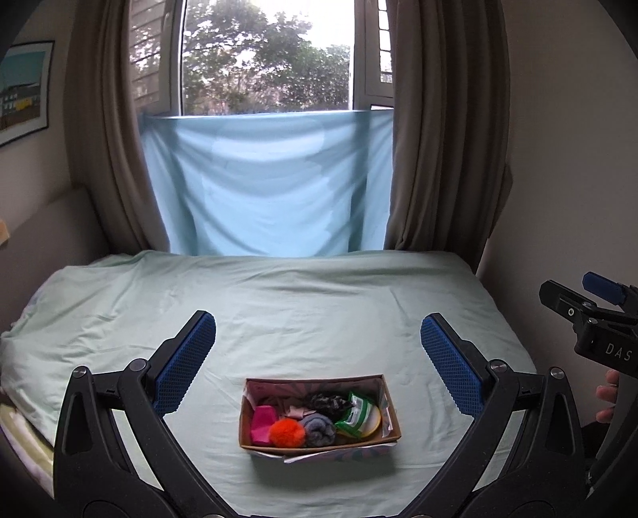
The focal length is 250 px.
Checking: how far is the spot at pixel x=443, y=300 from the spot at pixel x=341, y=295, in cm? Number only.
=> 38.2
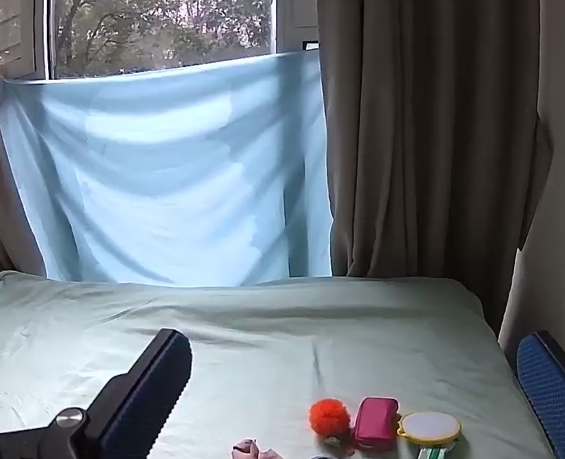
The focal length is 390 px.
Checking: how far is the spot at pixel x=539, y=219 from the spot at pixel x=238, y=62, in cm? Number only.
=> 89.4
